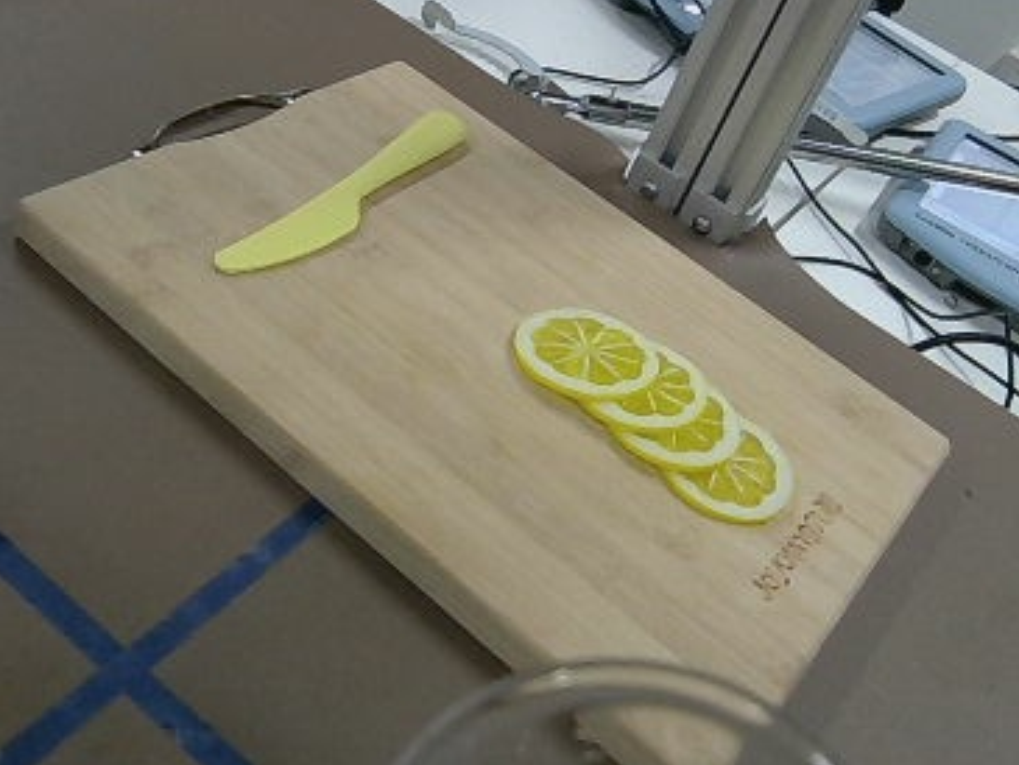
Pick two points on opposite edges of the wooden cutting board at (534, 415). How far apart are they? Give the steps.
True span: about 32.7 cm
Edges: (157, 152), (832, 624)
Span in the image = sqrt((832 - 157)^2 + (624 - 152)^2) = 824 px
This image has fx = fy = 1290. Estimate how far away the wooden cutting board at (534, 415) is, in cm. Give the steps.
Depth = focal length * true span / span in the image = 1290 * 32.7 / 824 = 51.2 cm
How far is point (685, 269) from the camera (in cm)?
60.4
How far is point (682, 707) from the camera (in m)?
0.401
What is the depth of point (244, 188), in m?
0.546
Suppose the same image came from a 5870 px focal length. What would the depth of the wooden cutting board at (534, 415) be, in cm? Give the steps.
Depth = focal length * true span / span in the image = 5870 * 32.7 / 824 = 232.9 cm
